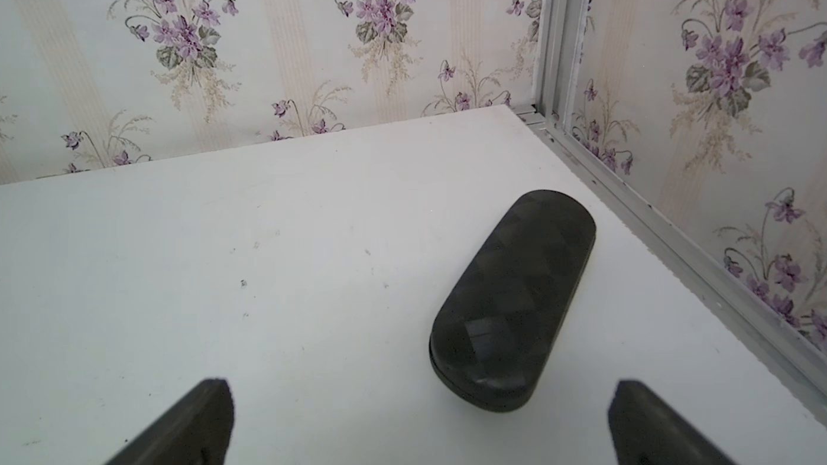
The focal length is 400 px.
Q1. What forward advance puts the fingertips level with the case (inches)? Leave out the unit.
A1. 4.2

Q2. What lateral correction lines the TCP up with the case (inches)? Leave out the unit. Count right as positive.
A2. 2.2

